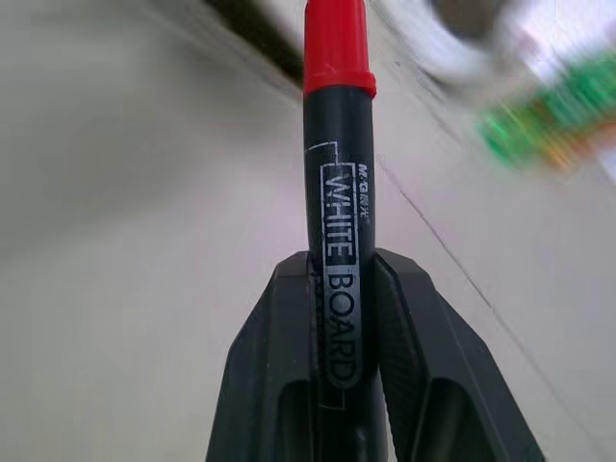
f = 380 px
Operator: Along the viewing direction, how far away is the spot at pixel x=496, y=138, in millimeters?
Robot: Maybe 406 mm.
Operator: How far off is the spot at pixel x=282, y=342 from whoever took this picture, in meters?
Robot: Around 0.062 m.
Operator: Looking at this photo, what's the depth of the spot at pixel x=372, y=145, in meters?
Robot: Roughly 0.093 m.
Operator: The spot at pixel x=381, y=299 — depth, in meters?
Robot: It's roughly 0.081 m from the lens.
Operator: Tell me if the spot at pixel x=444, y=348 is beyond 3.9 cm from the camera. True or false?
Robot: true
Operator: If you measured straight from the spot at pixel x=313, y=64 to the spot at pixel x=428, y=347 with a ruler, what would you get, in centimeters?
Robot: They're about 6.8 cm apart.
